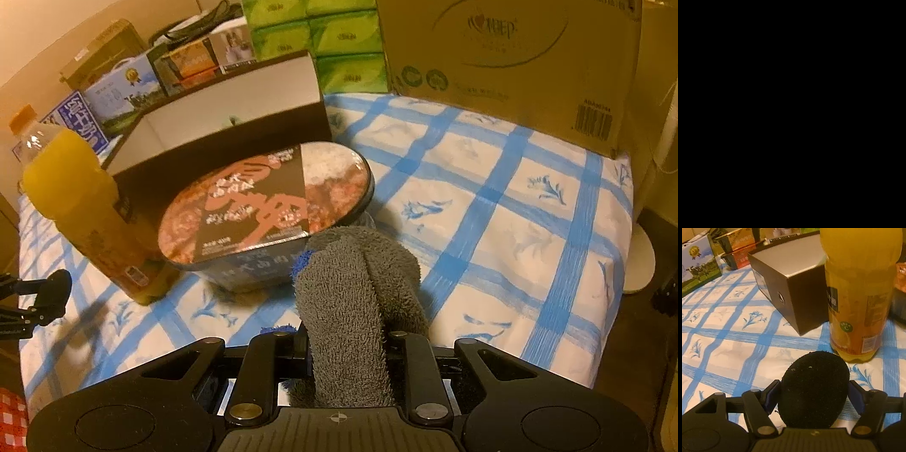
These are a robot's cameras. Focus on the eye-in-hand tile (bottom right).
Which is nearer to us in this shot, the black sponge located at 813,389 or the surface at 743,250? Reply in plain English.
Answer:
The black sponge located at 813,389, it seems.
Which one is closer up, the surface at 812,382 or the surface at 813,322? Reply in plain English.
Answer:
The surface at 812,382 is the nearer one.
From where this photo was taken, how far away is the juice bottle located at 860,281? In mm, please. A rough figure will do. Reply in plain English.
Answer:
It's roughly 143 millimetres from the lens.
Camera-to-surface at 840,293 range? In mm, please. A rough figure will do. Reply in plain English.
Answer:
Roughly 169 millimetres.
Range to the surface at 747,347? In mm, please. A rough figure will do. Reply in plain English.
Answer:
The camera is 312 millimetres from the surface at 747,347.
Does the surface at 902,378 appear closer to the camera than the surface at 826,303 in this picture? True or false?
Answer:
true
